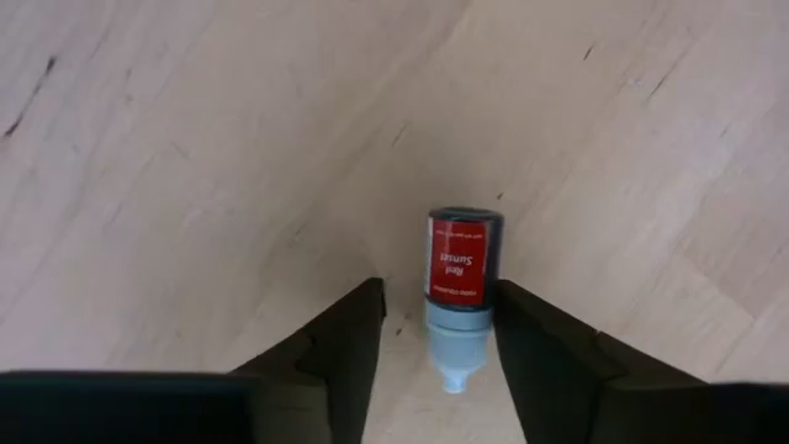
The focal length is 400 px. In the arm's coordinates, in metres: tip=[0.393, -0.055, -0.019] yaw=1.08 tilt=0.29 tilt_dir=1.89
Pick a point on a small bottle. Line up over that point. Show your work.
Small bottle: at (465, 264)
Spot straight below the gripper: (435, 296)
Offset right in the picture ≈ -0.001 m
Offset up in the picture ≈ 0.014 m
Picture right, in the arm's axes = (cos(yaw), sin(yaw)) = (cos(1.08), sin(1.08)) = (0.471, 0.882)
Picture up, in the arm's axes = (-sin(yaw), cos(yaw)) = (-0.882, 0.471)
Move = offset right · picture right + offset up · picture up = -0.001 · (0.471, 0.882) + 0.014 · (-0.882, 0.471) = (-0.013, 0.006) m
Target = tip + move = (0.393, -0.055) + (-0.013, 0.006) = (0.380, -0.049) m
Length of the move = √((-0.013)² + 0.006²) = 0.014 m
Lined up already (within 0.02 m)? 0.014 < 0.02, so yes
